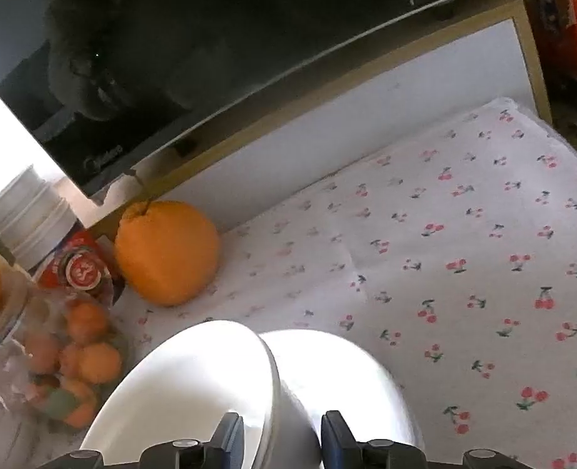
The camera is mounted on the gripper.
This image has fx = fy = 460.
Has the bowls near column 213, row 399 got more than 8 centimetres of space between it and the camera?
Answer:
yes
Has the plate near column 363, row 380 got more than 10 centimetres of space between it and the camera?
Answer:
yes
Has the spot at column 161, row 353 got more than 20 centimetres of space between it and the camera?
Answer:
no
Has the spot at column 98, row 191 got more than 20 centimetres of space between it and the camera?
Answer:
yes
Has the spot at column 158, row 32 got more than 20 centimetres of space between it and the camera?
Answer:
yes
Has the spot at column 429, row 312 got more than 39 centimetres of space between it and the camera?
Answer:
no
